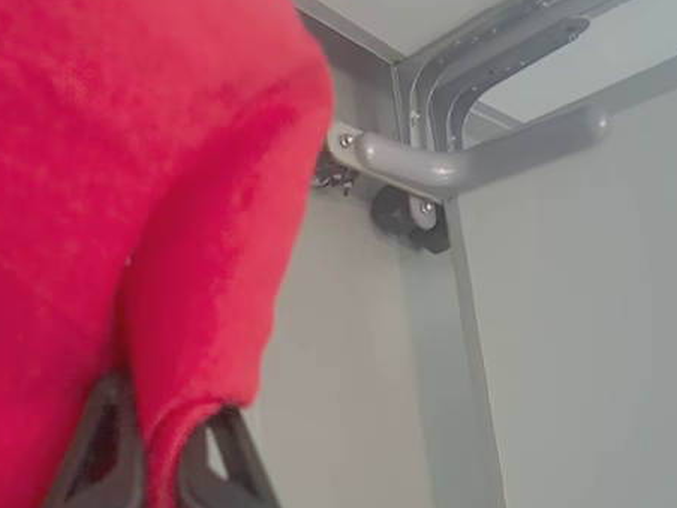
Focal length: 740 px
### So how far away from us is the bracketed corner joint at column 427, row 147 in this picture? Tell me briefly.
The bracketed corner joint at column 427, row 147 sits about 85.0 cm away.

### depth from camera for the spot at column 346, row 74
Tell me briefly.
Maybe 87.0 cm.

### distance from camera to the spot at column 316, row 5? Tell me briefly.
Looks like 78.1 cm.

### I'd like the distance from the camera to the spot at column 530, row 417. Tell me briefly.
About 70.8 cm.

